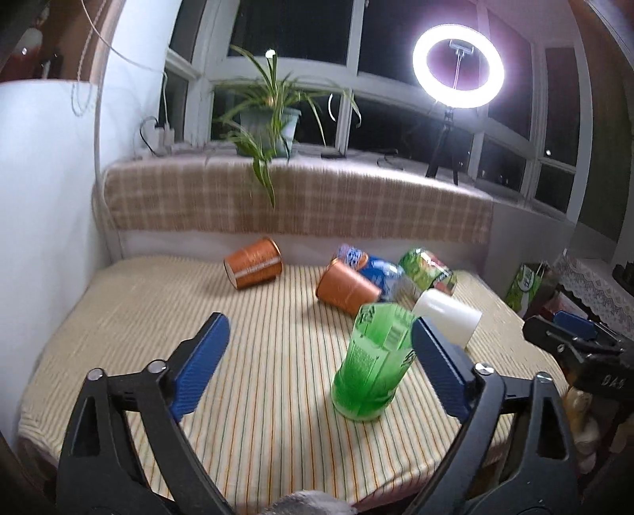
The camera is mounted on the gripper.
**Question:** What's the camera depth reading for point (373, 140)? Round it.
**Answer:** 118 cm

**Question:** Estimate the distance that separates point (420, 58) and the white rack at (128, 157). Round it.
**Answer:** I don't see a white rack.

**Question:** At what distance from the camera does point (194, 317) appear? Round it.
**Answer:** 31 cm

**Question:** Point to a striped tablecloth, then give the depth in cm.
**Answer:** (159, 317), 29 cm

